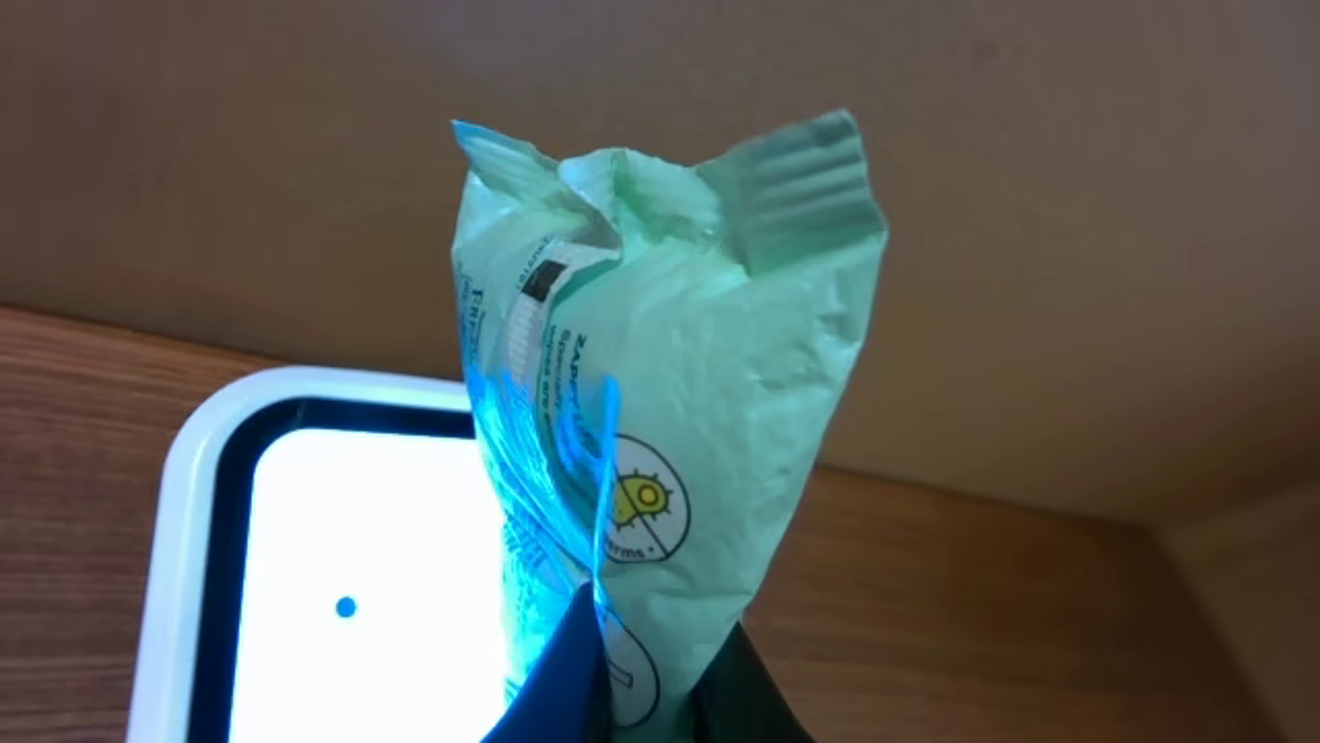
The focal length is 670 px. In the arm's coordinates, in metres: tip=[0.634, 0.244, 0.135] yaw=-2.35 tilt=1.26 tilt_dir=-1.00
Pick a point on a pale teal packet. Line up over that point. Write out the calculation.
Pale teal packet: at (603, 285)
Spot straight below the gripper: below the picture
Error right in the picture ≈ -0.032 m
Error up in the picture ≈ 0.015 m
Picture right, in the arm's axes = (cos(yaw), sin(yaw)) = (cos(-2.35), sin(-2.35)) = (-0.703, -0.711)
Picture up, in the arm's axes = (-sin(yaw), cos(yaw)) = (0.711, -0.703)
Move = error right · picture right + error up · picture up = -0.032 · (-0.703, -0.711) + 0.015 · (0.711, -0.703) = (0.033, 0.012) m
New position = tip + move = (0.634, 0.244) + (0.033, 0.012) = (0.667, 0.256) m
Distance to move = √(0.033² + 0.012²) = 0.035 m
Lined up before the move (within 0.02 m)? 0.035 ≥ 0.02, so no
